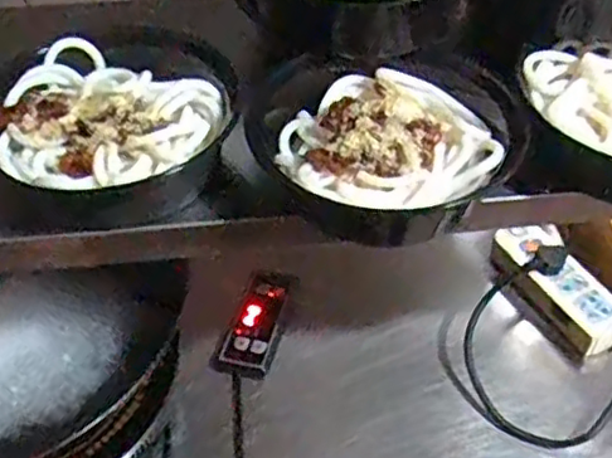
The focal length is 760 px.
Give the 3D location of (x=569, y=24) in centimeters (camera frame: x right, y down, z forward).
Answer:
(18.1, -14.0, 51.6)

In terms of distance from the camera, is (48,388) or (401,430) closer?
(48,388)

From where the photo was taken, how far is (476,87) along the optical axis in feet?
1.631

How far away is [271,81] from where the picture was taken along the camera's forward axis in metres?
0.530

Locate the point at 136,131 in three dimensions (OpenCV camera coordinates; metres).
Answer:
(-0.104, -0.060, 0.471)

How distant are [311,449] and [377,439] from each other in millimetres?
63

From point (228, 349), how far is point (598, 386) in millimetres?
370

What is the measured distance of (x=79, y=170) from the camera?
0.462 m

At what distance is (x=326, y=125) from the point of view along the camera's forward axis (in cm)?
48.3

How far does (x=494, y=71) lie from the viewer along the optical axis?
1.598 ft

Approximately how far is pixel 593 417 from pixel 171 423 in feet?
1.316

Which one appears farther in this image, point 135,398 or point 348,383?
point 348,383

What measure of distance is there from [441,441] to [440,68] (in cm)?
38.0

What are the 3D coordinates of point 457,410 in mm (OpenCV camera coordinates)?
(146, 175, 735)

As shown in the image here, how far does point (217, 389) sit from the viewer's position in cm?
75.5

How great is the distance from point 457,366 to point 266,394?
193 mm

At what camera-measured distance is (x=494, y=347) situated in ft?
2.670

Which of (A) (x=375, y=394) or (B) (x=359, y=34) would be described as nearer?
(B) (x=359, y=34)

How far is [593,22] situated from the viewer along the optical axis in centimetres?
50.8

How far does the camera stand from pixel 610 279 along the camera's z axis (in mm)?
790

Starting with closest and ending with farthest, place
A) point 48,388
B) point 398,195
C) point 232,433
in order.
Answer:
point 398,195, point 48,388, point 232,433

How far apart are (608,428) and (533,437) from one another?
0.071 metres

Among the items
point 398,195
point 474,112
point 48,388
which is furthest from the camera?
point 48,388
